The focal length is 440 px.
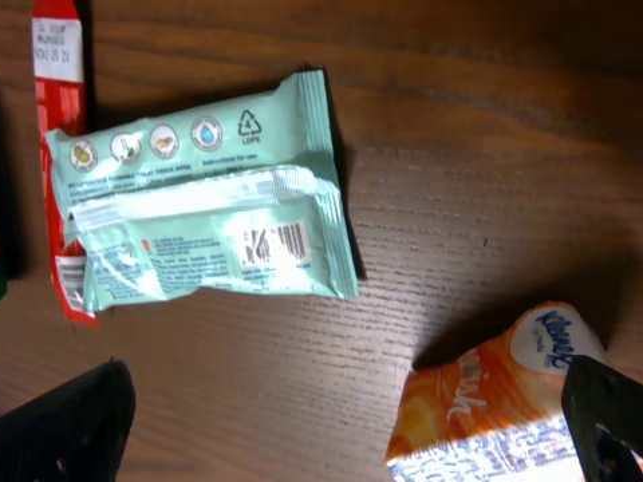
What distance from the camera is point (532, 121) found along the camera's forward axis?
0.459 feet

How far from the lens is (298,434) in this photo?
8.44 inches

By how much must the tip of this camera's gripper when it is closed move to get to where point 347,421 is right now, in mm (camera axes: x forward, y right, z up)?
(106, 8, -49)

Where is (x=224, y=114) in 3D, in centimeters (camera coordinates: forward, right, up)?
(16.1, -3.5, 4.7)

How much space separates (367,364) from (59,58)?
0.621 ft

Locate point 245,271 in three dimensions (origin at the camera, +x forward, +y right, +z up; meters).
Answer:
(0.175, -0.030, -0.012)

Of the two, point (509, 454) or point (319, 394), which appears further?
point (319, 394)

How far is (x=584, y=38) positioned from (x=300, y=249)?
4.61 inches

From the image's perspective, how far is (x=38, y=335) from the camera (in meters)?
0.26

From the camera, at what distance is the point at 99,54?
194mm

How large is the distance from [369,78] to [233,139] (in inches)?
2.14

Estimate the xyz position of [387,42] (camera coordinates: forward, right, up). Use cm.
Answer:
(15.0, 2.3, 6.9)

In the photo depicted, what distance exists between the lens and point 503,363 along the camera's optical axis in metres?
0.14

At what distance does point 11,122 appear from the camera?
8.82 inches

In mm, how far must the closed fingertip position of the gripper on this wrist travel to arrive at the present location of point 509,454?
60

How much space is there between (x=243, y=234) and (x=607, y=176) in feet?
0.42

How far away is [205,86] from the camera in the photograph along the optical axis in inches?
7.07

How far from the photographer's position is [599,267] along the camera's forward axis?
0.14 m

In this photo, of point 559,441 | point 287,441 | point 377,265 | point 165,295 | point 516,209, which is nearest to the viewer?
point 559,441

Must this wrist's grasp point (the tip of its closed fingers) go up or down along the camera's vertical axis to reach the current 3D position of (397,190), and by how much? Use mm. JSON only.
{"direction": "up", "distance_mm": 53}

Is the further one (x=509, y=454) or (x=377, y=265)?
(x=377, y=265)

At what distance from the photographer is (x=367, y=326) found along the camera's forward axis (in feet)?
0.60

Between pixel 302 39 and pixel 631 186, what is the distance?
0.12m

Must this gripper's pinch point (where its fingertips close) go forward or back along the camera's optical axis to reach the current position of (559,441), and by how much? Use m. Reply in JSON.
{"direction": "forward", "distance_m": 0.018}

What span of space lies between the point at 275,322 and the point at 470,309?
86 mm

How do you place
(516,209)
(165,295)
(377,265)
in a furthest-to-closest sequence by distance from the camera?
(165,295)
(377,265)
(516,209)

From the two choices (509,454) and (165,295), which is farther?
(165,295)
